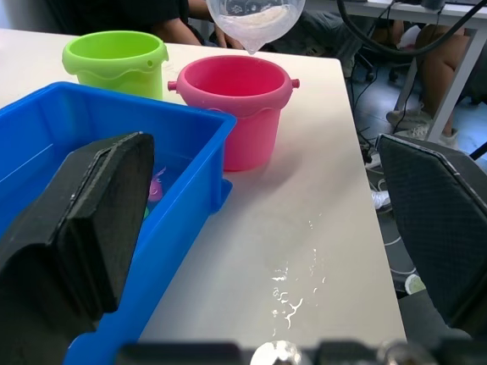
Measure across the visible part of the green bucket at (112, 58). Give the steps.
Real span ≈ 10.5 cm
Opposite edges: (64, 49), (160, 68)
Apparent span = sqrt((160 - 64)^2 + (68 - 49)^2) = 98 px
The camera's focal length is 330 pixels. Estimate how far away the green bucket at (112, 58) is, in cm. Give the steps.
Depth = focal length * real span / apparent span = 330 * 10.5 / 98 = 35.4 cm
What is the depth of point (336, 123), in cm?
42.9
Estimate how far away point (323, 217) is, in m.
0.29
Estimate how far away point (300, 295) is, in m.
0.23
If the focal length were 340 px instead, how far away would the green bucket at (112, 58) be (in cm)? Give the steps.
Depth = focal length * real span / apparent span = 340 * 10.5 / 98 = 36.4 cm
